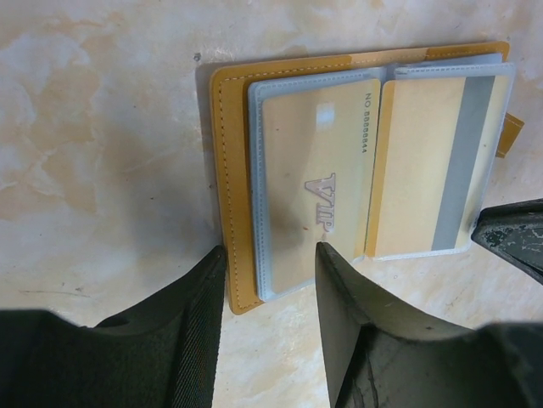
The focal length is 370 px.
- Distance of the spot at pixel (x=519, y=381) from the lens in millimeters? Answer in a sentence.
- From the viewpoint of this photo, the spot at pixel (x=519, y=381) is 30 millimeters away.
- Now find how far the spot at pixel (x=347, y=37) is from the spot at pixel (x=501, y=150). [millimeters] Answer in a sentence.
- Taking depth into account, the spot at pixel (x=501, y=150) and the spot at pixel (x=347, y=37) are 125 millimeters apart.
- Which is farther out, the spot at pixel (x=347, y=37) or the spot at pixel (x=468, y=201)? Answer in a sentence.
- Of the spot at pixel (x=347, y=37) and the spot at pixel (x=468, y=201), the one sitting further away is the spot at pixel (x=468, y=201).
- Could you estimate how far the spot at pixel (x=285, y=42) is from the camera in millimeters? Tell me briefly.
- The spot at pixel (x=285, y=42) sits 129 millimeters from the camera.
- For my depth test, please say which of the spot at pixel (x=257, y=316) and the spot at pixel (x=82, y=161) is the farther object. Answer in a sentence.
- Comparing the spot at pixel (x=257, y=316) with the spot at pixel (x=82, y=161), the object at greater depth is the spot at pixel (x=257, y=316).
